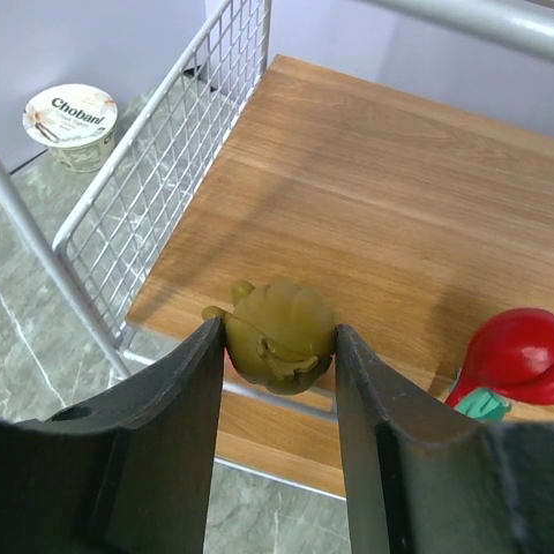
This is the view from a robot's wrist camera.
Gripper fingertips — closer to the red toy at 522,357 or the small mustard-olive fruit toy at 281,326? The small mustard-olive fruit toy.
